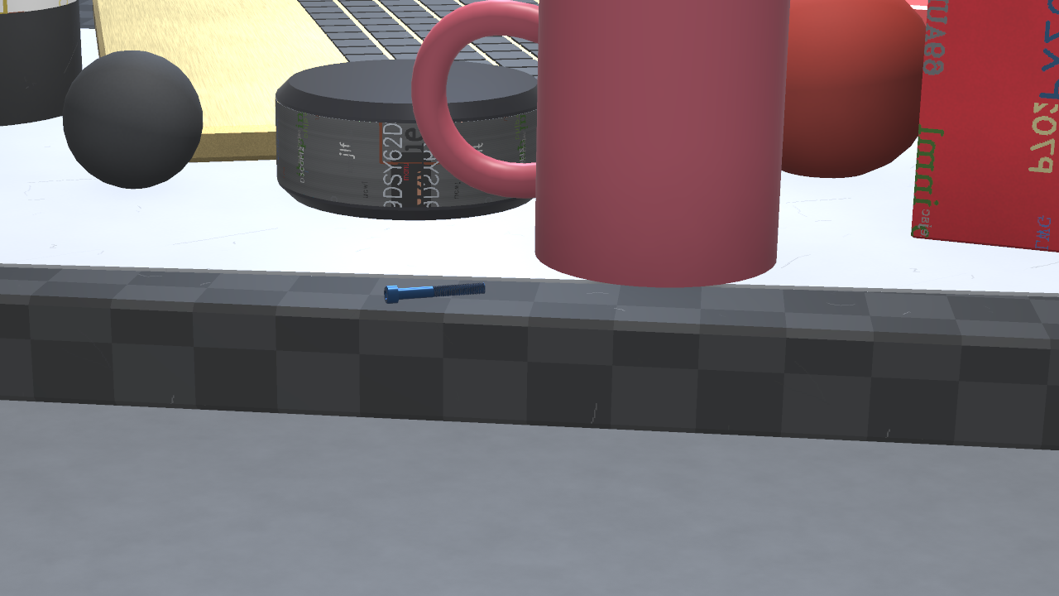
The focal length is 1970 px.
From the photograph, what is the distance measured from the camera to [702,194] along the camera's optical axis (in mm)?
513

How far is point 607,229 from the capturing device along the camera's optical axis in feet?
1.70

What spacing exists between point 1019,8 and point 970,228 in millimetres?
64

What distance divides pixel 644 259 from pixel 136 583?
1546 millimetres

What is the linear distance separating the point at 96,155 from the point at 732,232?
20.2 centimetres

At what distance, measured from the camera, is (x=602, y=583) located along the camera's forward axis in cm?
199.1

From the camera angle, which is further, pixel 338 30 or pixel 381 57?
pixel 338 30

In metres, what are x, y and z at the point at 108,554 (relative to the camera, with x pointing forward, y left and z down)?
(2.042, 0.436, 0.265)

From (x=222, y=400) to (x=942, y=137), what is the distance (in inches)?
8.51

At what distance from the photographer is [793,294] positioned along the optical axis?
1.701 ft

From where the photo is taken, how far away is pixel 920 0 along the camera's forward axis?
74.3 centimetres

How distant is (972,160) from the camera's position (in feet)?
1.84

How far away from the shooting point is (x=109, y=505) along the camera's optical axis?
2167 mm

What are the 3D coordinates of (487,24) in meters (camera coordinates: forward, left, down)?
(0.538, 0.011, -0.075)

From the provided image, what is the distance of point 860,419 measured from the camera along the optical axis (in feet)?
1.62

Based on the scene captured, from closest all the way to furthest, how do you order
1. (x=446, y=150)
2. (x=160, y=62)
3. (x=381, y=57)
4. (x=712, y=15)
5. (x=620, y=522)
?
1. (x=712, y=15)
2. (x=446, y=150)
3. (x=160, y=62)
4. (x=381, y=57)
5. (x=620, y=522)

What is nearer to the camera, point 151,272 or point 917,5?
point 151,272

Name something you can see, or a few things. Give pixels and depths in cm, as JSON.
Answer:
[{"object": "ball", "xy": [132, 119], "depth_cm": 59.1}, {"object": "mug", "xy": [634, 132], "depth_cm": 50.8}]
